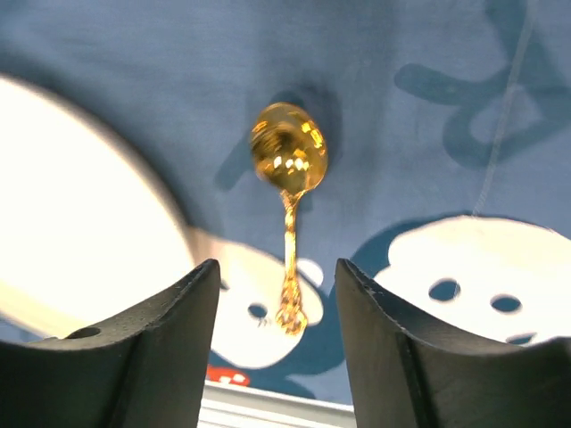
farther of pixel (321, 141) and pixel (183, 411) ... pixel (321, 141)
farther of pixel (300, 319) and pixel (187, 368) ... pixel (300, 319)
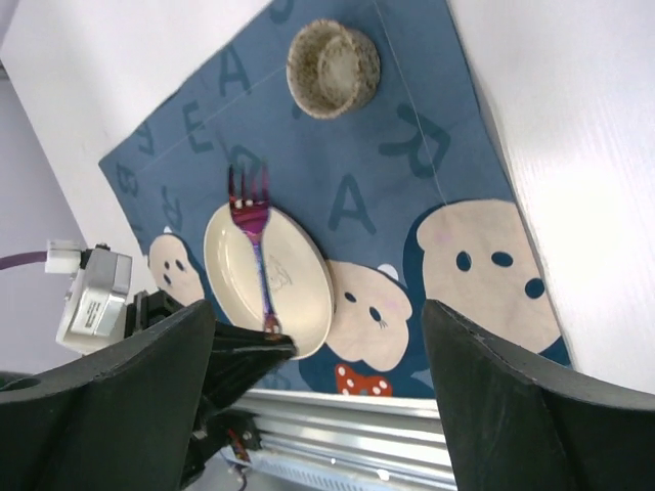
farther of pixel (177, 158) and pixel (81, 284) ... pixel (177, 158)
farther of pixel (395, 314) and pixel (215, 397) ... pixel (395, 314)
